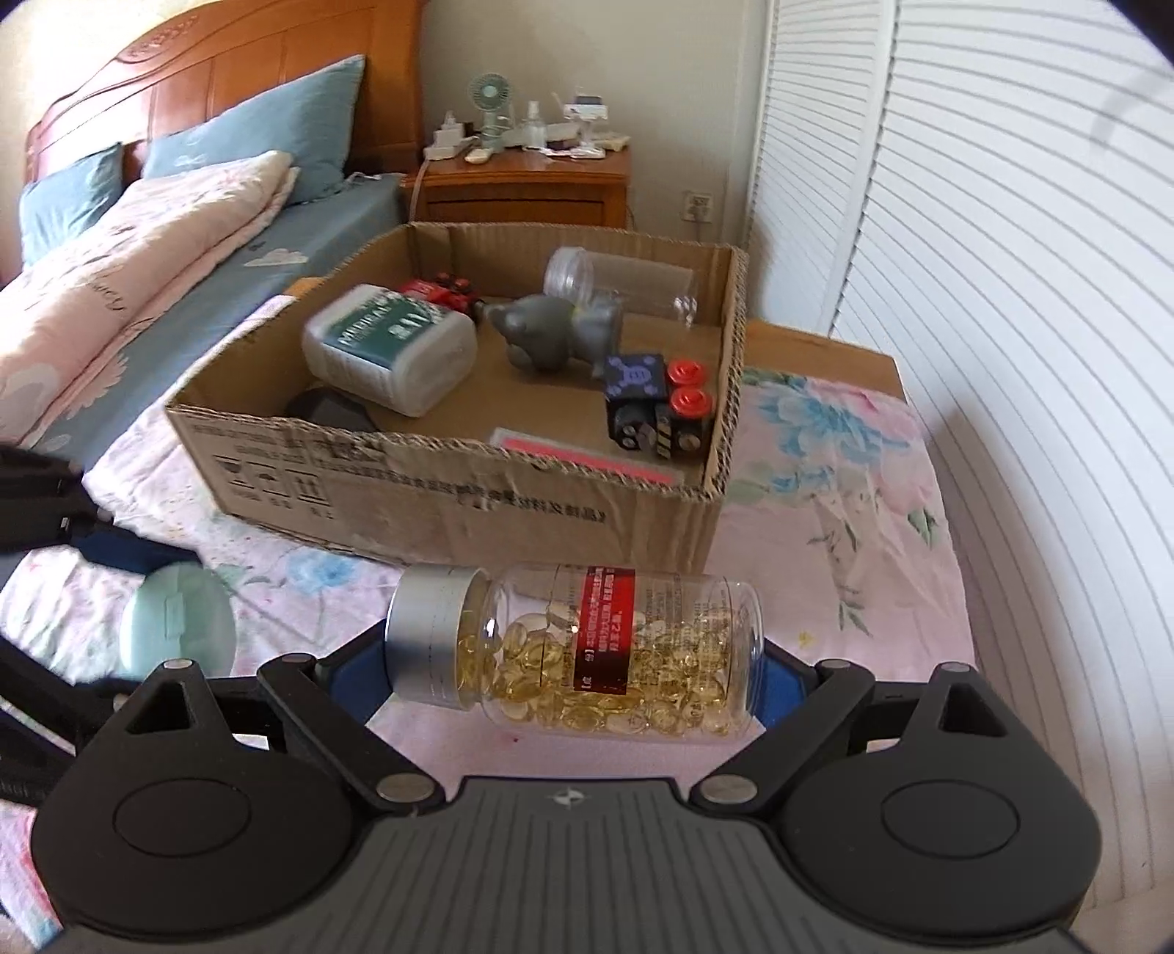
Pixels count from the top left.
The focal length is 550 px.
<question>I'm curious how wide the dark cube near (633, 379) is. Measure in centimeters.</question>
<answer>2.8 cm or so.</answer>
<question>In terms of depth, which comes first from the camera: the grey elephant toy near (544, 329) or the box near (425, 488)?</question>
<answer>The closer one is the box.</answer>
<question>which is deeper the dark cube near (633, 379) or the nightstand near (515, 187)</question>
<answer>Probably the nightstand.</answer>
